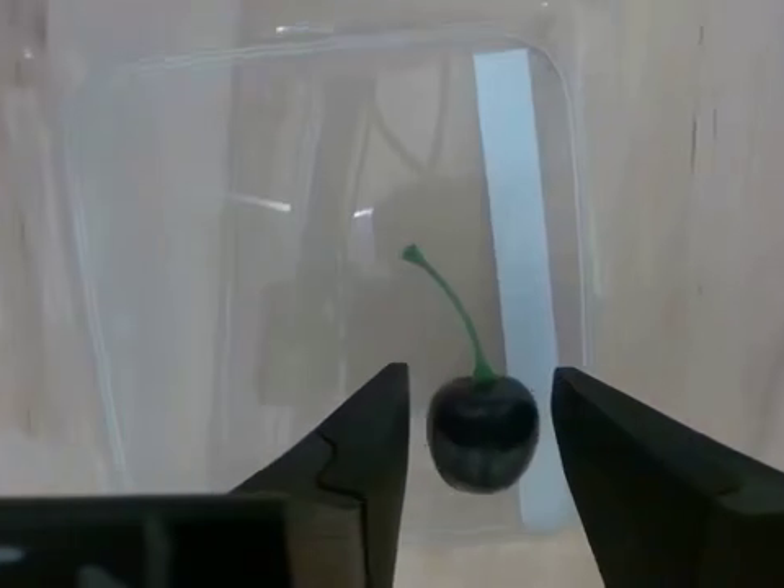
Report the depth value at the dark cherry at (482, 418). 105 mm
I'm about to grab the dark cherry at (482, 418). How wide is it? 23 mm
